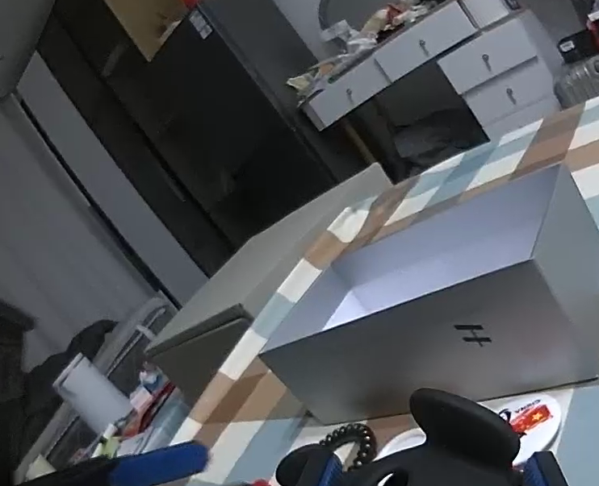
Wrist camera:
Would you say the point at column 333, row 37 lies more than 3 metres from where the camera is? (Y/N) N
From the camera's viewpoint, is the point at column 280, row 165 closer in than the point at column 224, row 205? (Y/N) Y
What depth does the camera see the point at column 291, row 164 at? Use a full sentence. The point at column 291, row 164 is at a depth of 2.26 metres.
